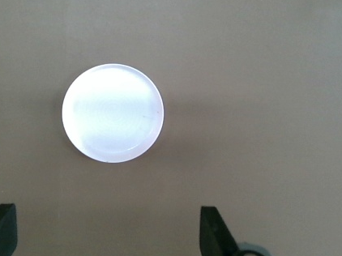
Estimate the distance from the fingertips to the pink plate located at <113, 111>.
42.6cm.
